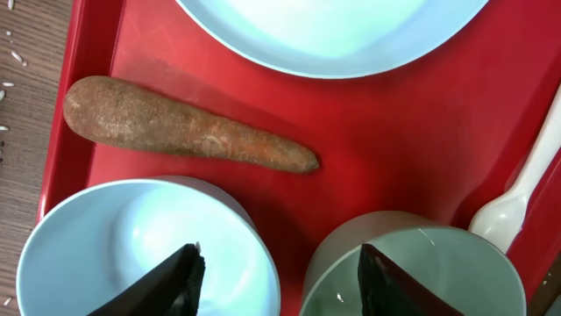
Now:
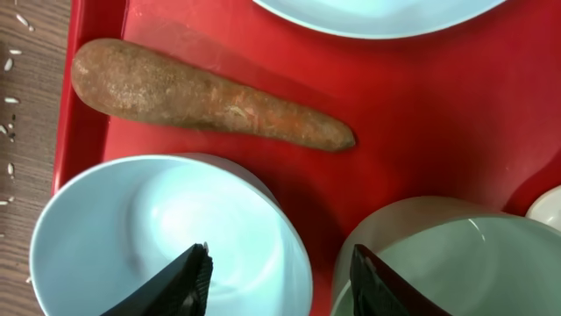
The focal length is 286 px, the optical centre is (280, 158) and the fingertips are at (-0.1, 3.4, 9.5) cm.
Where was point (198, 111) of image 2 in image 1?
[178, 140]
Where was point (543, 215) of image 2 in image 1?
[481, 228]
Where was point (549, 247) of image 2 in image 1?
[484, 255]
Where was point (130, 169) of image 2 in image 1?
[115, 192]
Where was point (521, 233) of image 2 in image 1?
[462, 241]
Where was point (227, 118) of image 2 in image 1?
[204, 146]
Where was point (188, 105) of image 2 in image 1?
[169, 134]
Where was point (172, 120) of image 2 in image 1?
[155, 147]
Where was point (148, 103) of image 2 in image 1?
[133, 132]
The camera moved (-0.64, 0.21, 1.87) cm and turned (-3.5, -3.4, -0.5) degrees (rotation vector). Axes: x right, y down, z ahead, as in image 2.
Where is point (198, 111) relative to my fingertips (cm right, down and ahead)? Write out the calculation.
Match in image 1: (178, 140)
Lens distortion: small
With the camera's turn undone = (178, 140) rotated by (3.5, 3.4, 0.5) degrees = (196, 122)
Shift in y = 122 - 111 = 11 px
Pixels from centre = 122 - 158 = -36 px
Depth = (focal length × move down - pixels from centre × move ahead) / shift = (286 × 0.21 - (-36) × 1.87) / 11 = (60.06 - (-67.32)) / 11 = 127.38 / 11 = 11.6 cm
Right of the camera = (x - centre x) × depth / focal length = (198 - 280) × 11.6 / 286 = -3.3 cm
Down from the camera = (y - centre y) × depth / focal length = (111 - 158) × 11.6 / 286 = -1.9 cm
From the fingertips = (right, down, depth) - fingertips = (-3.3, -1.9, 11.6) - (-0.1, 3.4, 9.5) = (-3.2, -5.3, 2.1) cm
Between the fingers? no
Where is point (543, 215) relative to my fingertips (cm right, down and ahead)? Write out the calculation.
Match in image 1: (481, 228)
Lens distortion: small
With the camera's turn undone = (481, 228) rotated by (3.5, 3.4, 0.5) degrees = (504, 214)
Shift in x = 504 - 543 = -39 px
Pixels from centre = 504 - 280 = 224 px
Depth = (focal length × move right - pixels from centre × move ahead) / shift = (286 × (-0.64) - 224 × 1.87) / (-39) = (-183.04 - 418.88) / (-39) = -601.92 / (-39) = 15.4 cm
Right of the camera = (x - centre x) × depth / focal length = (543 - 280) × 15.4 / 286 = 14.2 cm
Down from the camera = (y - centre y) × depth / focal length = (215 - 158) × 15.4 / 286 = 3.1 cm
From the fingertips = (right, down, depth) - fingertips = (14.2, 3.1, 15.4) - (-0.1, 3.4, 9.5) = (14.3, -0.3, 5.9) cm
Between the fingers? no
